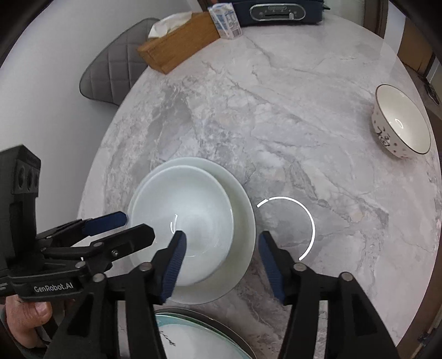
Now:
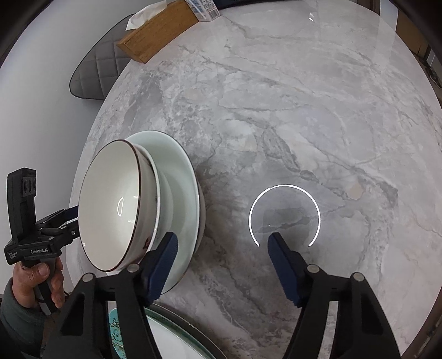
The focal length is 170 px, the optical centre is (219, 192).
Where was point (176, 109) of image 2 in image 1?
[209, 132]
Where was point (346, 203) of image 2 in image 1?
[350, 224]
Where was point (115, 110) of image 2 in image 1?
[136, 120]
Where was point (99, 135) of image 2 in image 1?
[116, 143]
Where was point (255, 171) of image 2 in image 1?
[284, 198]
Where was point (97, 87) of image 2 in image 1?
[107, 89]
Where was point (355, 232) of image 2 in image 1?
[355, 246]
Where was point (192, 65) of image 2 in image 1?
[220, 87]
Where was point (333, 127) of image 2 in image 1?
[344, 164]
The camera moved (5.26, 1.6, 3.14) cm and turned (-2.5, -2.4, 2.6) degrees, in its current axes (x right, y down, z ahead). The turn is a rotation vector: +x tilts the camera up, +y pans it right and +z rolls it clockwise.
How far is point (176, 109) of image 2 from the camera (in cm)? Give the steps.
Same point in image 1: (209, 132)
Lens distortion: too large to triangulate
Estimated depth ≈ 22.3 cm
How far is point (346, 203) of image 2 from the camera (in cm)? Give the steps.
Same point in image 1: (350, 224)
Lens distortion: too large to triangulate
Estimated depth ≈ 12.7 cm
